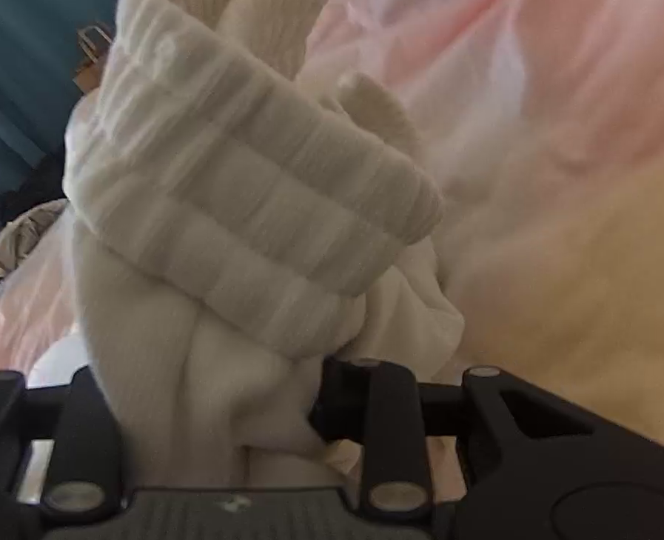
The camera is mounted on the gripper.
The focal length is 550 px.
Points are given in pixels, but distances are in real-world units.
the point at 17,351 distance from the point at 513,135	61.5cm
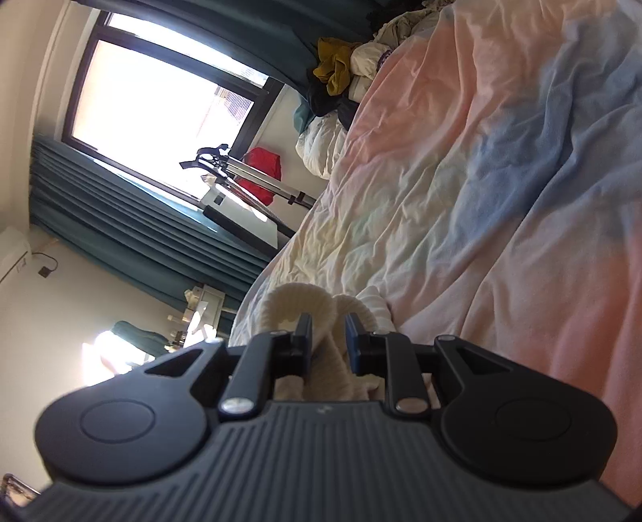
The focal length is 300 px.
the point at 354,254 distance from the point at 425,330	22.5cm
